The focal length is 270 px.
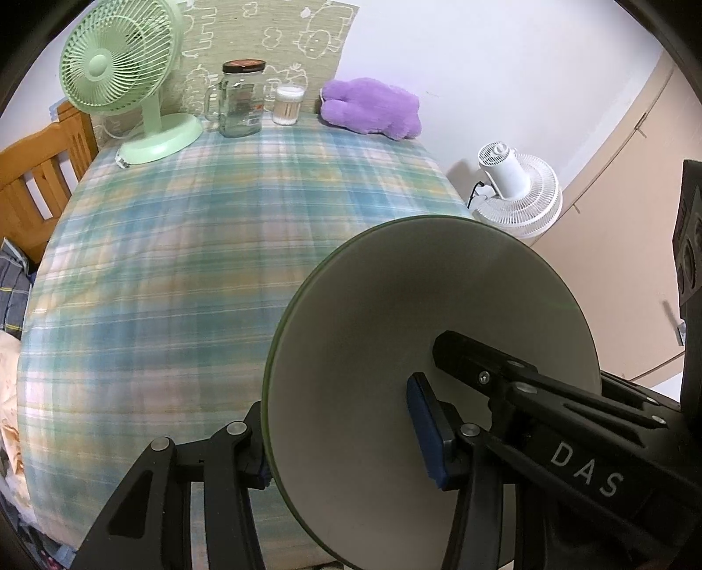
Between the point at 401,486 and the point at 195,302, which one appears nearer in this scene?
the point at 401,486

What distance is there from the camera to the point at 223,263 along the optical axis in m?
0.254

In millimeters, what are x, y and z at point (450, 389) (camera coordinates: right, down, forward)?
(46, 40, 118)

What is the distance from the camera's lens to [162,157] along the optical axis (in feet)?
1.007

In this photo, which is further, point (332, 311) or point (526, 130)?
point (526, 130)

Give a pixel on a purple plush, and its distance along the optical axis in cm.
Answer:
(373,108), 42.5 cm

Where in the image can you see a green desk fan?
[119, 75]

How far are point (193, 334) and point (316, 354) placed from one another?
7.41 inches

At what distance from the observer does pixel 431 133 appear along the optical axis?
1.949 ft

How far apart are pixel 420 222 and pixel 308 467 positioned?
0.086 metres

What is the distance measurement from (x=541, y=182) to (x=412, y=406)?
753 millimetres

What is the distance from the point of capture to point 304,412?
0.244 ft

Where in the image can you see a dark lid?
(243, 67)

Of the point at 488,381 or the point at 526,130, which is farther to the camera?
the point at 526,130

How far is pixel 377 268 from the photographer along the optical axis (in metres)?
0.092

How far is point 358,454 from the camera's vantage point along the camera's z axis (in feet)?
0.301

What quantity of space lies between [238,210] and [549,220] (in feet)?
2.333

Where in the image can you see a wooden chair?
(53, 188)

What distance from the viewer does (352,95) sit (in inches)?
16.27

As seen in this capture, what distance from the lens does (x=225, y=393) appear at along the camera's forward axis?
0.199 meters

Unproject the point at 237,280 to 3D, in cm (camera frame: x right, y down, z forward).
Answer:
(-11.5, -2.4, 25.0)
